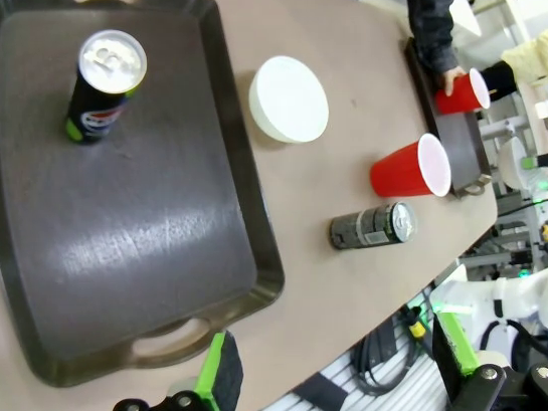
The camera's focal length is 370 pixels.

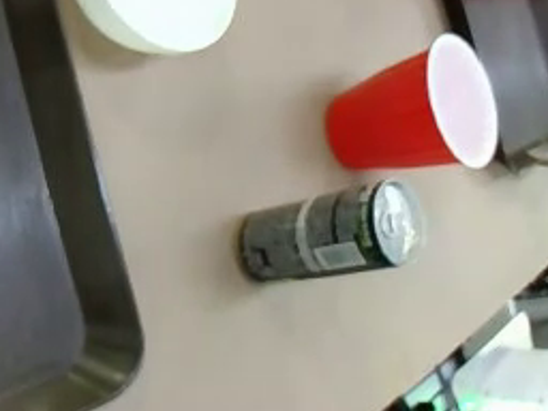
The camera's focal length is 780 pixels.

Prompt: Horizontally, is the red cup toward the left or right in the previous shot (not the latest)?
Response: Right.

